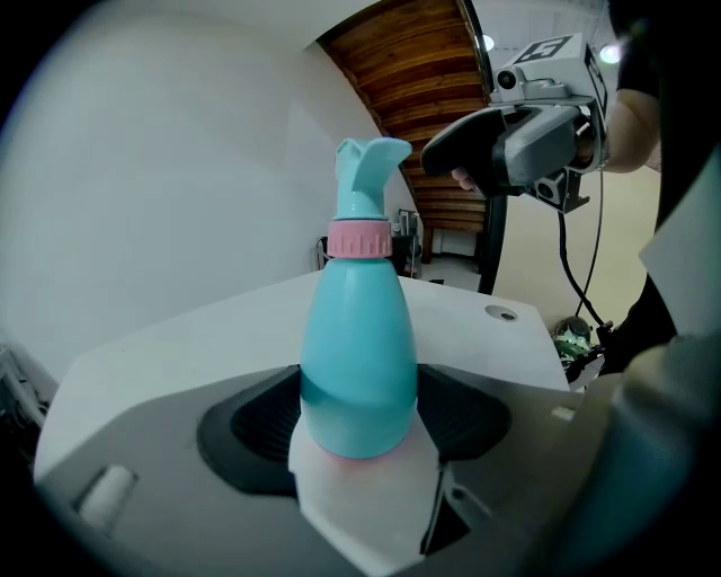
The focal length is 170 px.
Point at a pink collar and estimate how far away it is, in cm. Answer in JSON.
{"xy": [361, 239], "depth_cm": 6.4}
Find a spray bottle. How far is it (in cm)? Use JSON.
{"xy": [357, 362], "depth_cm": 6.3}
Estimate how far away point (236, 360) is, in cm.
17.6
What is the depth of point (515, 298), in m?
1.23
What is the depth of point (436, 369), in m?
0.07
